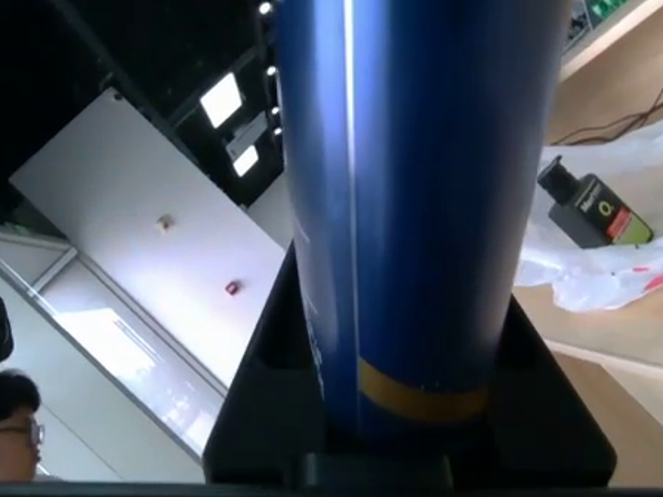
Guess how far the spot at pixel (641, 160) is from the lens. Around 525 millimetres.
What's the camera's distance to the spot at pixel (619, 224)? Around 531 millimetres.
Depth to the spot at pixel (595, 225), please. Around 536 millimetres.
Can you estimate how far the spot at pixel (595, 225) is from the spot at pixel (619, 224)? Around 25 millimetres.
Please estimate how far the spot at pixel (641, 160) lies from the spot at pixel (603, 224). Around 81 millimetres.
